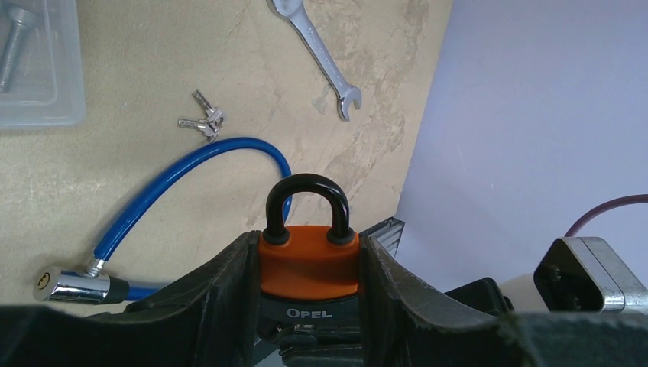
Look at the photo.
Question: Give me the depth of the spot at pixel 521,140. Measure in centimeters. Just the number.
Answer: 64.2

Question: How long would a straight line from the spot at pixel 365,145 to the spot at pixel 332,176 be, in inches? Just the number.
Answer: 3.5

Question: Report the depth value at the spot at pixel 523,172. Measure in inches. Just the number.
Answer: 25.6

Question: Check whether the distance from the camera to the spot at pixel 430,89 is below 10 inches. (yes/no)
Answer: No.

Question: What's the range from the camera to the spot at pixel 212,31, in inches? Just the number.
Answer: 10.8

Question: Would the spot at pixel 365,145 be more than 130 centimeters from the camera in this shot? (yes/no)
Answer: No.

